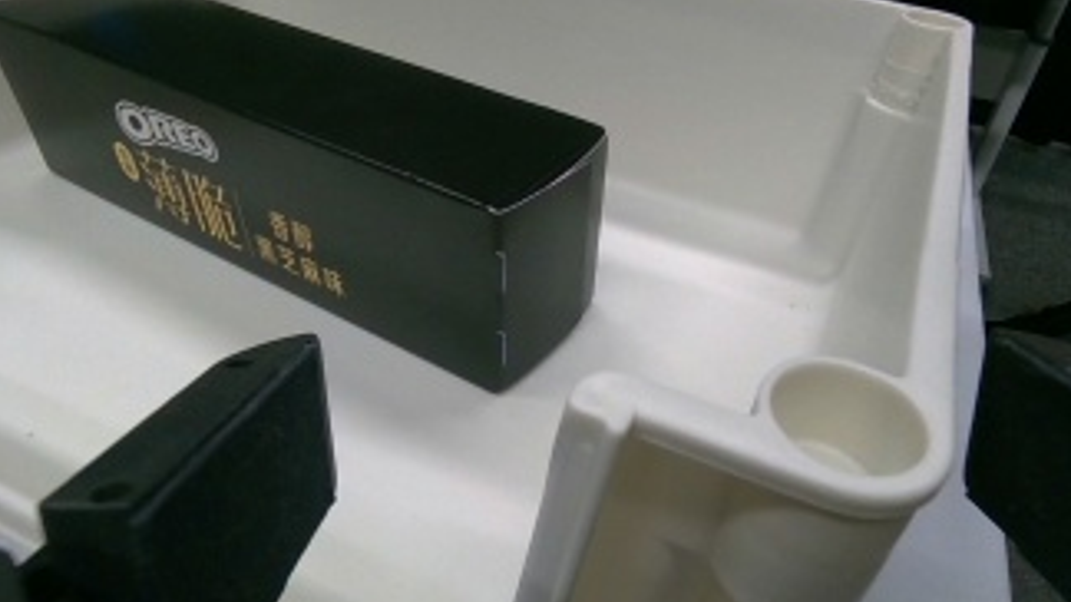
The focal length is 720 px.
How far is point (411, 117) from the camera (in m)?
0.17
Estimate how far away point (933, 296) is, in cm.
9.0
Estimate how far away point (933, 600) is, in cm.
15.0
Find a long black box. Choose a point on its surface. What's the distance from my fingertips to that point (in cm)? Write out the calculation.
Where the fingertips would meet: at (644, 352), depth ≈ 11.2 cm
Long black box: at (385, 186), depth ≈ 15.7 cm
Forward = object depth - fingertip depth = 15.7 - 11.2 = 4.5 cm
Right of the fingertips ≈ -5.3 cm
Down from the fingertips ≈ -3.3 cm
Total distance = √(forward² + right² + down²) = √(4.5² + (-5.3)² + (-3.3)²) = 7.7 cm
